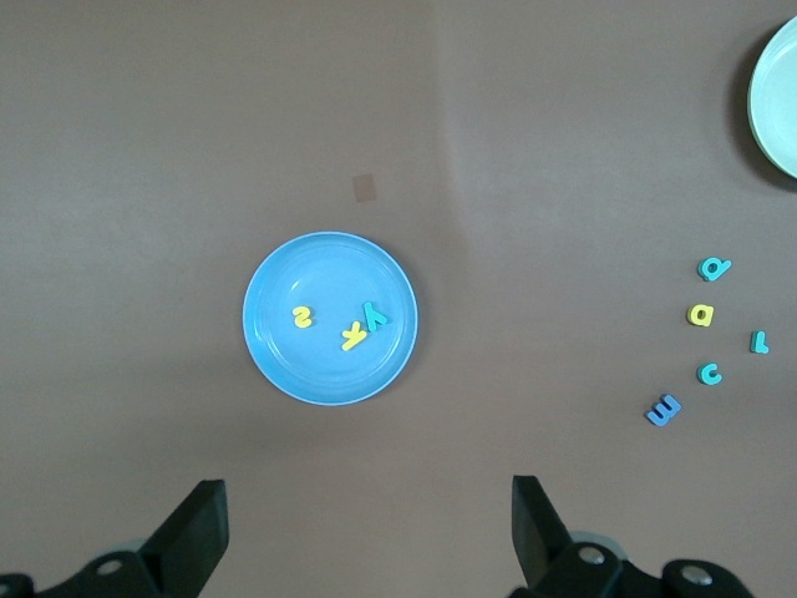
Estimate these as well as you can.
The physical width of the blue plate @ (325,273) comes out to 19.7 cm.
